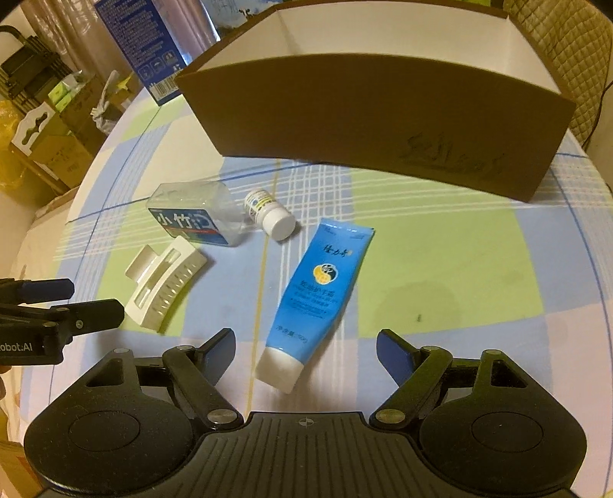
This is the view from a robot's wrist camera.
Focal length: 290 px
Give a pixel on a brown box, and its distance along the optical axis in cm. Not visible? Then just say "absent". -> <383, 114>, 19.3 cm
Find a small white pill bottle and give the pixel. Not visible? Then just say "absent". -> <270, 214>
How far into the scene is the blue tube, counting from the camera? Tell me briefly. Not visible? Then just say "absent". -> Close to 20.0 cm.
Point to a blue label, then give the depth in cm. Not visible? Then just say "absent". -> <195, 220>, 22.9 cm
